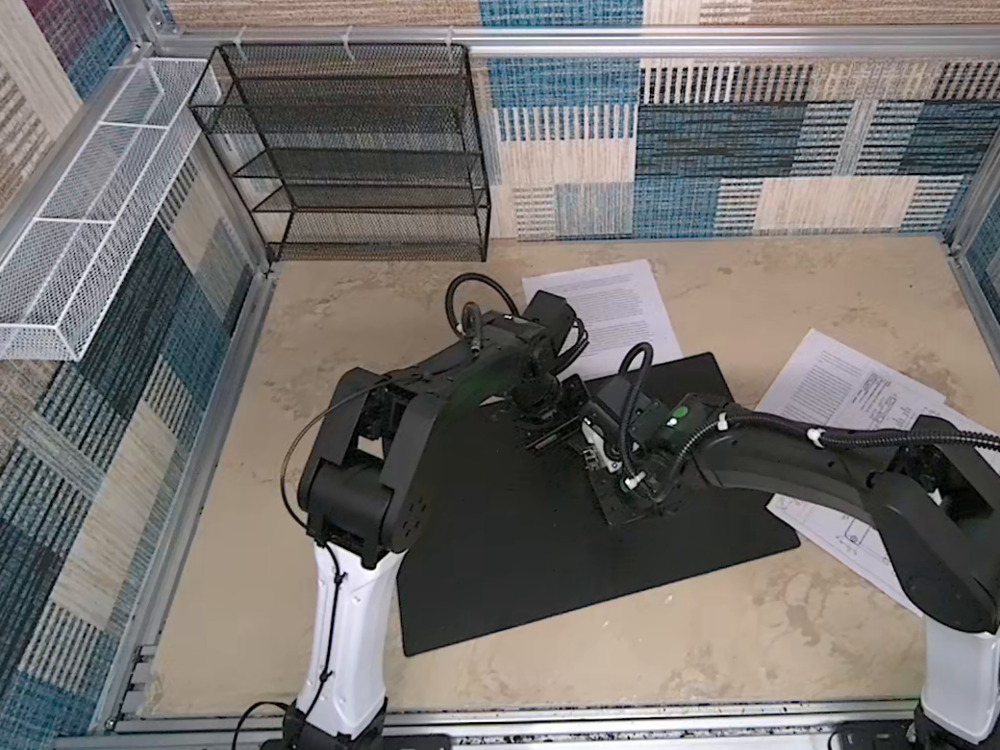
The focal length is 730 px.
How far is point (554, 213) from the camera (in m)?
1.24
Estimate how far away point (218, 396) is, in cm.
111.0
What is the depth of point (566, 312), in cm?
88.1
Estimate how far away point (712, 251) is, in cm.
121.6
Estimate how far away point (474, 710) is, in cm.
81.0
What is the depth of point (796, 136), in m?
1.13
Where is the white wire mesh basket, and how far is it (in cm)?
(56, 292), 72.0 cm
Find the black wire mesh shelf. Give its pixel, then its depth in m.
(337, 152), 1.126 m
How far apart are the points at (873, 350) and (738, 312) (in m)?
0.21
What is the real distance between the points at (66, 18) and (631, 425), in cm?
77.4
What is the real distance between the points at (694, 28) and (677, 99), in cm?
11.4
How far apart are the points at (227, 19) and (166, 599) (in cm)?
73.3
